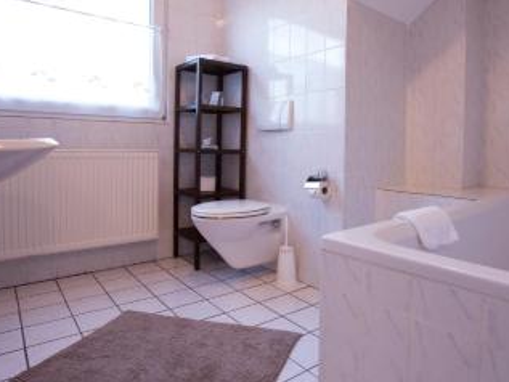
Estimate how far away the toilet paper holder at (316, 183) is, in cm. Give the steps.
Edge pixels: (303, 184), (330, 184)
True size ≈ 14.7 cm
Apparent size = 330 - 303 = 27 px
Focal length ≈ 370 px
Distance = focal length * true size / apparent size = 370 * 14.7 / 27 = 201.4 cm
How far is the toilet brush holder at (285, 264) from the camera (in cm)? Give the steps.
Edge pixels: (287, 244), (287, 288)
True size ≈ 25.5 cm
Apparent size = 288 - 244 = 44 px
Distance = focal length * true size / apparent size = 370 * 25.5 / 44 = 214.4 cm
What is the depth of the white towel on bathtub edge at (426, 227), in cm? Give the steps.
Edge pixels: (394, 216), (458, 239)
True size ≈ 19.7 cm
Apparent size = sqrt((458 - 394)^2 + (239 - 216)^2) = 68 px
Distance = focal length * true size / apparent size = 370 * 19.7 / 68 = 107.2 cm
